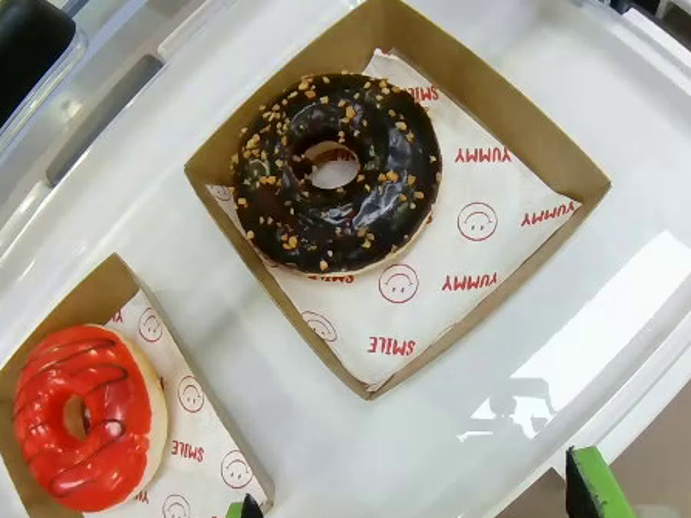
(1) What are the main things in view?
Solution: Two donuts, cardboard trays, printed paper liners, a white surface
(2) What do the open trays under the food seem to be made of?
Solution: They seem to be made of brown cardboard.
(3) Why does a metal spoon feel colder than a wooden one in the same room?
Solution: Metal conducts heat away from your hand faster than wood does.
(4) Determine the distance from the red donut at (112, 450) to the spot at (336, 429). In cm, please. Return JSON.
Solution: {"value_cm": 10.5}
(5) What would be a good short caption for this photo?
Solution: Sweet treats seen from above
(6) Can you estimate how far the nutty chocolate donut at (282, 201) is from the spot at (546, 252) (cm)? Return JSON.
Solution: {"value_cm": 12.3}
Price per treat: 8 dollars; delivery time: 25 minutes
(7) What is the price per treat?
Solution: The price per treat is 8 dollars.
